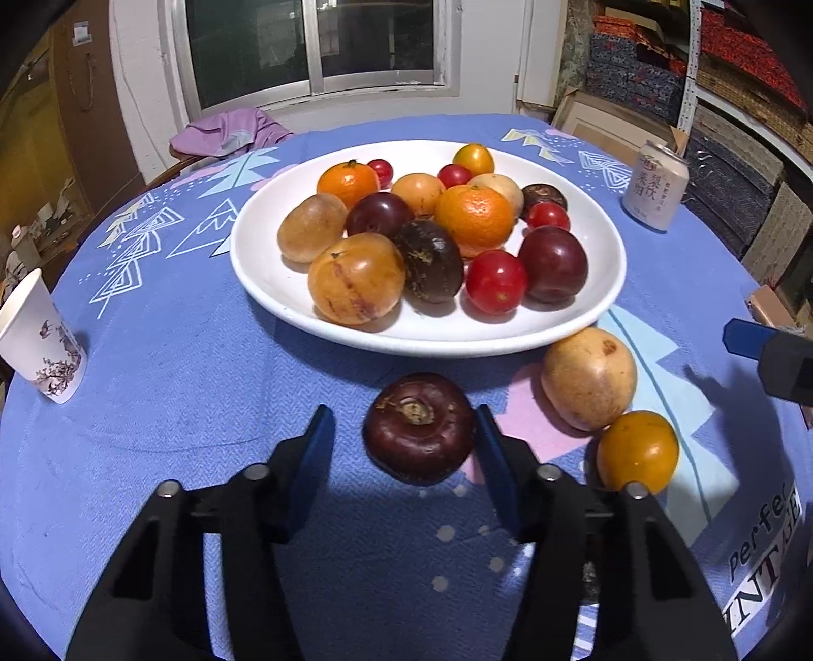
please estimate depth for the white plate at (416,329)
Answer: 14.7 cm
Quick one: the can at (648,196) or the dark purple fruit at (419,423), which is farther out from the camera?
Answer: The can
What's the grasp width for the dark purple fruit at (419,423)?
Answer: 4.0 cm
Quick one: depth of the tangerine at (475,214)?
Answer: 15.8 cm
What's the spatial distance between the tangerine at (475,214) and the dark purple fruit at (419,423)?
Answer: 11.4 cm
